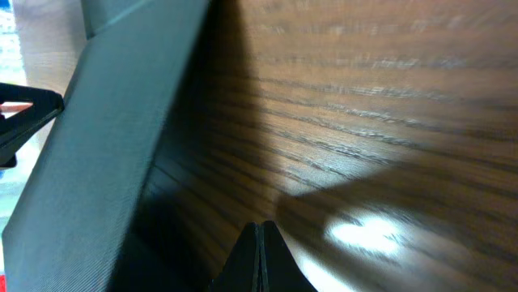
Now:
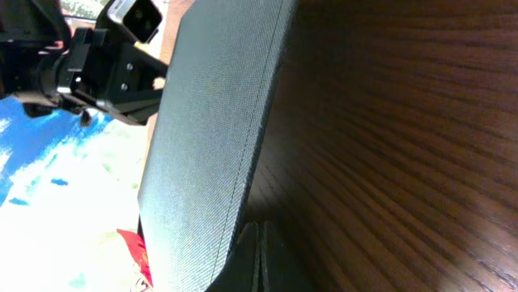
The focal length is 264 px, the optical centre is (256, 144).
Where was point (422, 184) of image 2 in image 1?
[194, 114]
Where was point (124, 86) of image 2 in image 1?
out of view
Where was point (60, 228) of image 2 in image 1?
out of view
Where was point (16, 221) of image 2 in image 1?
out of view
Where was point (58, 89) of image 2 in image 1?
out of view
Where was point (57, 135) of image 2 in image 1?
out of view
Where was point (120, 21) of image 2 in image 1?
out of view
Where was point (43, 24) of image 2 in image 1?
out of view
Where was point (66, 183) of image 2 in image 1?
out of view
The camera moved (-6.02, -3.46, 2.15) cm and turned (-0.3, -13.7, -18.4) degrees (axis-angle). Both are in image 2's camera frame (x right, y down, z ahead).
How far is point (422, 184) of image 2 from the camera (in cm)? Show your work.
Same point in image 1: (194, 114)
Lens distortion: small
Corrected for the turn = (194, 114) rotated by (0.3, 13.7, 18.4) degrees = (270, 106)
Shift in x = 270 - 422 = -152 px
Pixels from centre = 270 - 256 = 14 px
Depth = (focal length * move right - pixels from centre * move ahead) / shift = (264 * (-6.02) - 14 * 2.15) / (-152) = (-1589.28 - 30.1) / (-152) = -1619.38 / (-152) = 10.7 cm
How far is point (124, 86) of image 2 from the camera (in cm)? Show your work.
Same point in image 1: out of view, so can't triangulate
Depth: about 25.5 cm
